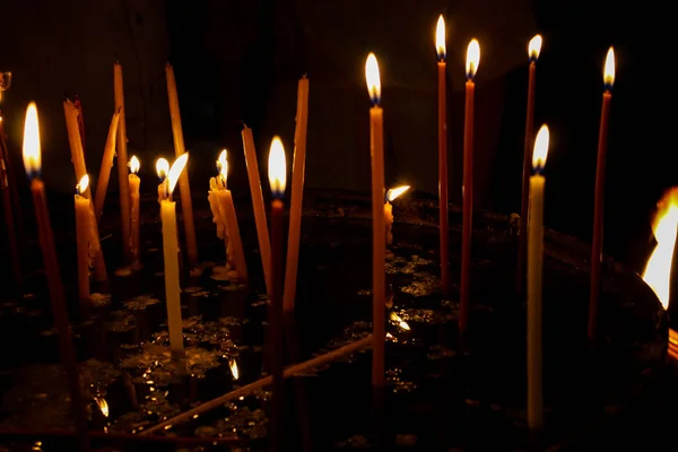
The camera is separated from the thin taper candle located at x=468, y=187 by 94.8 centimetres.
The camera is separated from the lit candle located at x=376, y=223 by 80.7 centimetres.
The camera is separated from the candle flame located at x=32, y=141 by 74.8 centimetres.
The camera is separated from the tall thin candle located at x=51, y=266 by 72.4 centimetres.
